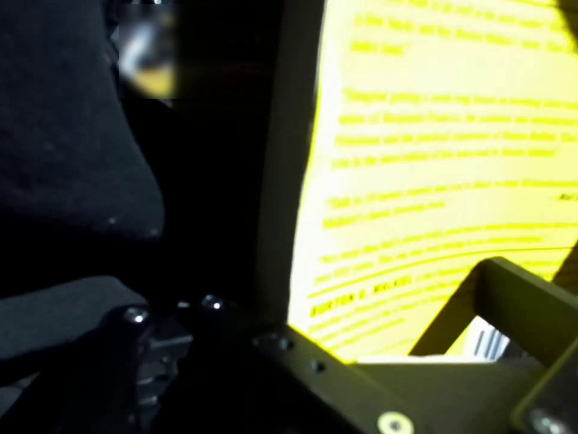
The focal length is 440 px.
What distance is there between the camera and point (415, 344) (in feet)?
0.510

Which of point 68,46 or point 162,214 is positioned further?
point 162,214

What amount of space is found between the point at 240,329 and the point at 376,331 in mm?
59

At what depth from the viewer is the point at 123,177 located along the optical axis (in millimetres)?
120

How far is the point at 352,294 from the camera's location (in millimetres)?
132

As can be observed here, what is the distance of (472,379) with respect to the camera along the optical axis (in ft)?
0.298

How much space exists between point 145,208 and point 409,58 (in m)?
0.082

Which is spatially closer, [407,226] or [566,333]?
[566,333]

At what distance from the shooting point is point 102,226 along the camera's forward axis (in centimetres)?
12.3

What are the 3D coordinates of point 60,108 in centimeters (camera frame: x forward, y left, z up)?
(10.2, 5.3, 2.5)

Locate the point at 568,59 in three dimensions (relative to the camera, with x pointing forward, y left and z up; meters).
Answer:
(0.133, -0.084, 0.047)

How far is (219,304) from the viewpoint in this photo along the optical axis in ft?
0.377

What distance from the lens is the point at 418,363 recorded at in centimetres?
9.5

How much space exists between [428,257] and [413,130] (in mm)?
44

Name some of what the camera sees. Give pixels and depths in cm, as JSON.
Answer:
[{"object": "yellow book", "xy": [459, 150], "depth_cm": 13.0}]

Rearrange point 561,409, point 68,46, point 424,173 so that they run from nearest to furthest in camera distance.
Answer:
point 561,409 < point 68,46 < point 424,173

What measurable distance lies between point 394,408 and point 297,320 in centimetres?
5.4

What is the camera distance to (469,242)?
0.482ft
